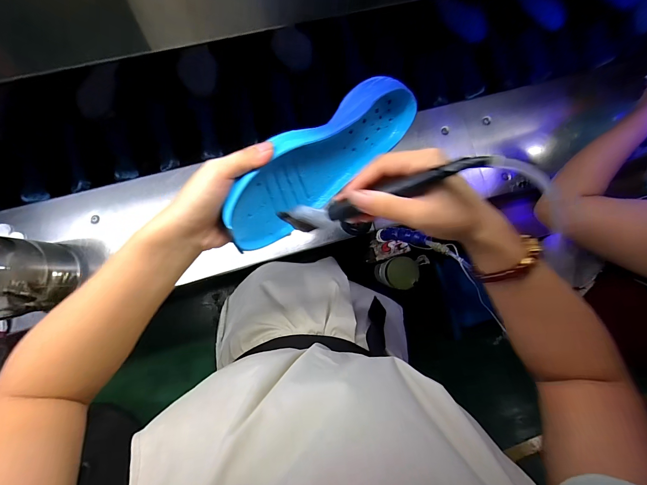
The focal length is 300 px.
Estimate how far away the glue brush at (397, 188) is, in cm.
24.7
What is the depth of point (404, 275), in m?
0.703
